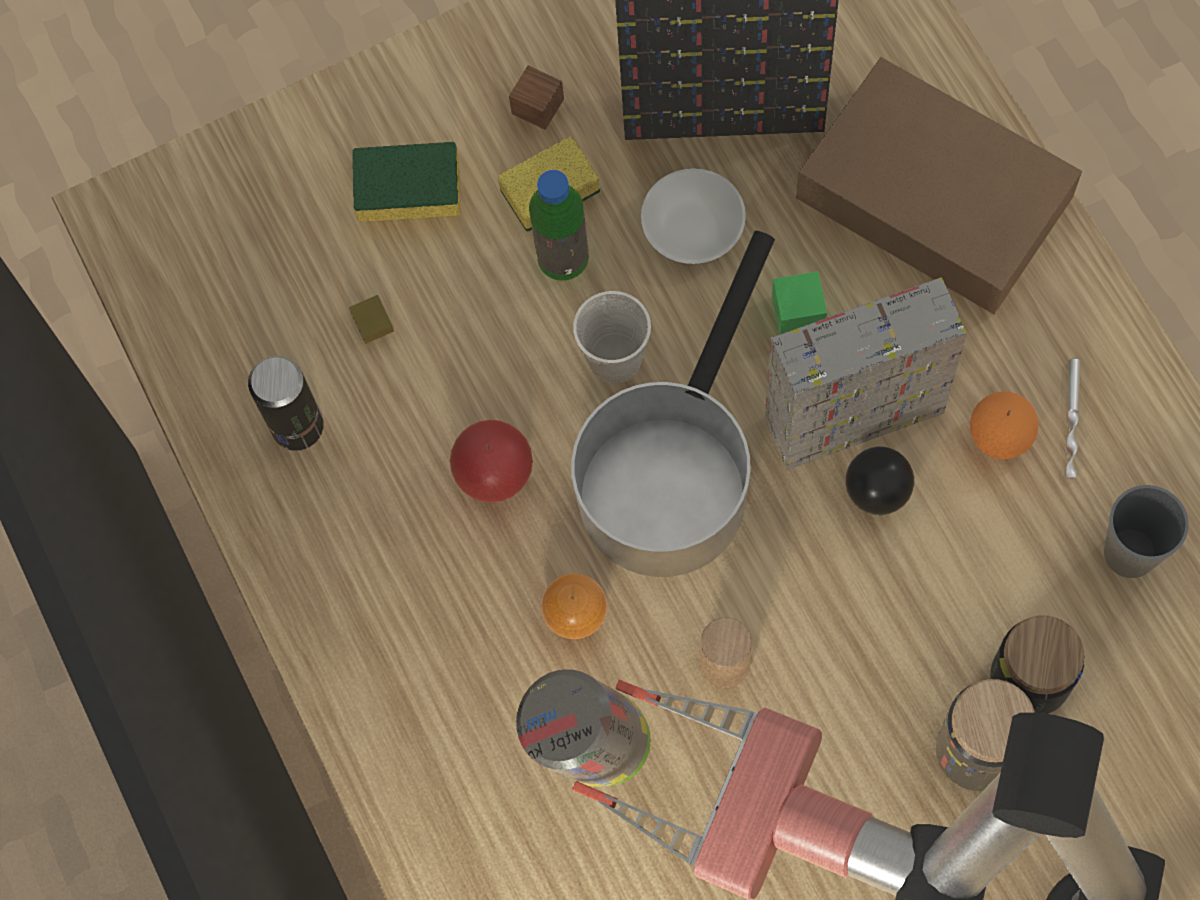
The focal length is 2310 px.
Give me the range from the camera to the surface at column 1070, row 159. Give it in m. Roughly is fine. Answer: Close to 3.2 m.
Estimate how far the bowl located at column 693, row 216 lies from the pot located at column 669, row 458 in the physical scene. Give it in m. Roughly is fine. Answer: Best guess: 0.3 m.
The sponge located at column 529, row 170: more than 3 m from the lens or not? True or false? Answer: false
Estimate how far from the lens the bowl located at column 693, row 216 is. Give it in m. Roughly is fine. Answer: About 2.4 m from the camera.
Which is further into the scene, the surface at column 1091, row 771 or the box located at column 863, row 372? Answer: The box located at column 863, row 372 lies farther out.
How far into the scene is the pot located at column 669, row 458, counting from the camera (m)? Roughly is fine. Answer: Maybe 2.3 m.
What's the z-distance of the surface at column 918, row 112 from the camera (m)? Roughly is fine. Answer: Maybe 2.3 m.
